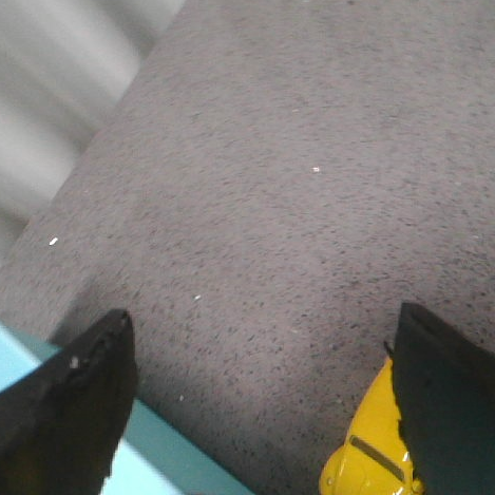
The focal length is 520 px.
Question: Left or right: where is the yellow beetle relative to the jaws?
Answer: right

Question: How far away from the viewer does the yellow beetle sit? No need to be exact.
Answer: 9 inches

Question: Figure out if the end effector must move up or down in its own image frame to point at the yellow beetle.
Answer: down

